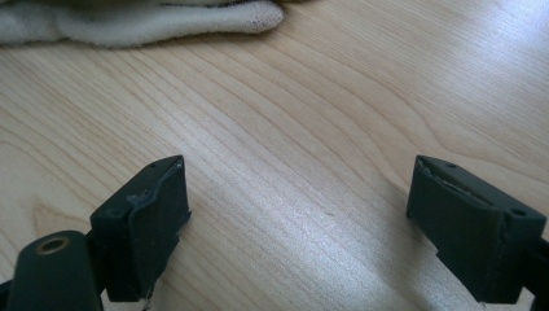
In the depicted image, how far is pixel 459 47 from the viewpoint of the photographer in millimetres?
145

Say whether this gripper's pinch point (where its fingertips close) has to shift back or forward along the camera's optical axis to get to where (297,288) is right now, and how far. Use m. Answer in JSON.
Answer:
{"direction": "back", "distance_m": 0.021}

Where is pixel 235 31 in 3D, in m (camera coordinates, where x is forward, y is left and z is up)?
(0.146, 0.020, 0.064)

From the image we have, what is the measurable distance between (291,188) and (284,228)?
0.016 m

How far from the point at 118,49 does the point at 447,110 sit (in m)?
0.162

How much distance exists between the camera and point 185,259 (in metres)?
0.096

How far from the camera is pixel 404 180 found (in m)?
0.110

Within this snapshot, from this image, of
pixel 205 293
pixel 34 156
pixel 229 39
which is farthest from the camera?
pixel 229 39

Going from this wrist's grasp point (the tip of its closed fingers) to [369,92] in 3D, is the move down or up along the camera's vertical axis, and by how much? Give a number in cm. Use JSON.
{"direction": "up", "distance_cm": 3.6}

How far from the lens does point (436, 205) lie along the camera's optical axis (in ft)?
0.246

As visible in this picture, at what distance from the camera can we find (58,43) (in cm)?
14.5

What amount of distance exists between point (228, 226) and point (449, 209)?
0.069 m

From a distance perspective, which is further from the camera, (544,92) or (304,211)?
(544,92)

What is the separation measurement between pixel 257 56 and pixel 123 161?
0.079m

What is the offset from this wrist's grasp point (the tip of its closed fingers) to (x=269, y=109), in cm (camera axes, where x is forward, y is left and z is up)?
(1.3, 1.1, 2.7)

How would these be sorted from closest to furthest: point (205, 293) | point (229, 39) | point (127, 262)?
point (127, 262) < point (205, 293) < point (229, 39)

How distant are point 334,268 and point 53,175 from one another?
0.368 ft

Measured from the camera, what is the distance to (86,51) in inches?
5.60

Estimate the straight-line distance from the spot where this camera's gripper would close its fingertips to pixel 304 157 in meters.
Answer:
0.007

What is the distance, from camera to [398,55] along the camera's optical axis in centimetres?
14.3

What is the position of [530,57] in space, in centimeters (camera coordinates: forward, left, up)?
(14.2, -13.0, 4.9)

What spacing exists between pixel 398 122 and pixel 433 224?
58 millimetres

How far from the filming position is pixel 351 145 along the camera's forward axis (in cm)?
11.7

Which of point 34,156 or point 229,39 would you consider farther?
point 229,39

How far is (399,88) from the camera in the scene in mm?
132

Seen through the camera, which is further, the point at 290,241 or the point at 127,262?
the point at 290,241

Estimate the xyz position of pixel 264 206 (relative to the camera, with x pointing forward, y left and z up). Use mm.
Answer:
(105, 3, -19)
